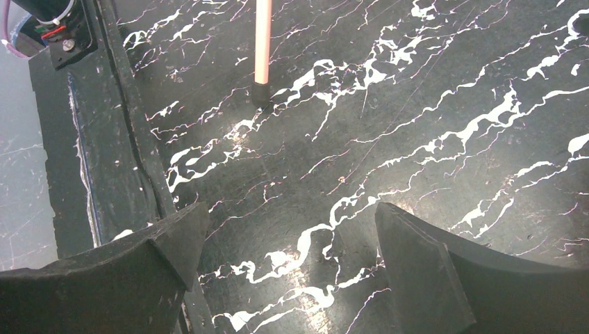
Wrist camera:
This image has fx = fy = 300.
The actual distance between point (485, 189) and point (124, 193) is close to 35.9 cm.
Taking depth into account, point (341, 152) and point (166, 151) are 19.4 cm apart.
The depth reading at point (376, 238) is 25.2 cm.
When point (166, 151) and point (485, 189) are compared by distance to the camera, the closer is point (485, 189).
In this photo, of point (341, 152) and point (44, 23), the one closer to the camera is point (341, 152).
